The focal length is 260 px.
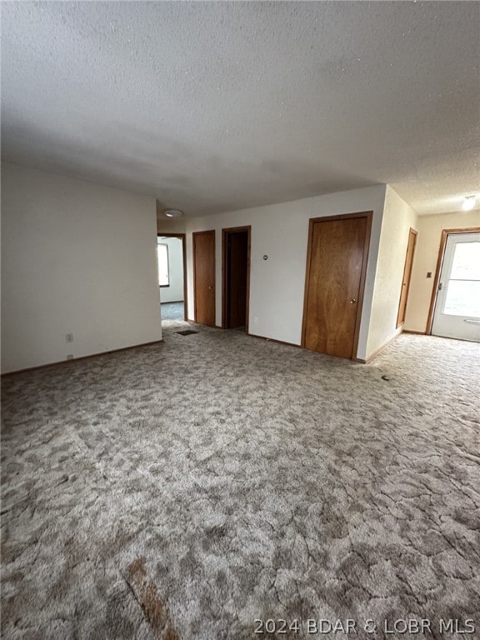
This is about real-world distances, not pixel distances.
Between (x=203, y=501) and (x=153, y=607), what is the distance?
1.72 ft

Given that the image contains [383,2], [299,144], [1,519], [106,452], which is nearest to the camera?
[383,2]

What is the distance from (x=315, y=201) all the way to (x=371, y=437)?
10.9 ft

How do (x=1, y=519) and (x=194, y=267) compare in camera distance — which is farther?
(x=194, y=267)

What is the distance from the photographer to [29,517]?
4.73 feet

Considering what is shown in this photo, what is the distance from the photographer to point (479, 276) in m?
4.93

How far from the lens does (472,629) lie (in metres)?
1.04

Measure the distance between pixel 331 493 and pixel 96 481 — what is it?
150 cm

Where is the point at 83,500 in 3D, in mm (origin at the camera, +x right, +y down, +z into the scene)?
(-926, 1070, 1557)

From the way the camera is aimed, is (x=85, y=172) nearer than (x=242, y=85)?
No

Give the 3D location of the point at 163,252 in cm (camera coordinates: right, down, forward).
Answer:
(-263, -231, 905)

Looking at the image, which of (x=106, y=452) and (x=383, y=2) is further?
(x=106, y=452)

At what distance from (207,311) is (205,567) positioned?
5059mm

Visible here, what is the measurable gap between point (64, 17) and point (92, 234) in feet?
9.15

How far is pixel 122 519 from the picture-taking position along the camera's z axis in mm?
1446

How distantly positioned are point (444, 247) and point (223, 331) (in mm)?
4686

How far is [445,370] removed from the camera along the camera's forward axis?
3.65 metres

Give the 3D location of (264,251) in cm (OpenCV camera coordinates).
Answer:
(45, -125, 476)

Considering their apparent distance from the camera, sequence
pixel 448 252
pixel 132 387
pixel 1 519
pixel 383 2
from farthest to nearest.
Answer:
1. pixel 448 252
2. pixel 132 387
3. pixel 1 519
4. pixel 383 2

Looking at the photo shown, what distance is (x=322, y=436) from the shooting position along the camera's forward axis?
7.15 ft

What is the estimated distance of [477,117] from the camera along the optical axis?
1.84m

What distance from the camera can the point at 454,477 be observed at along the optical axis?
5.85ft

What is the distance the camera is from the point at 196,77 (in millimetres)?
1521
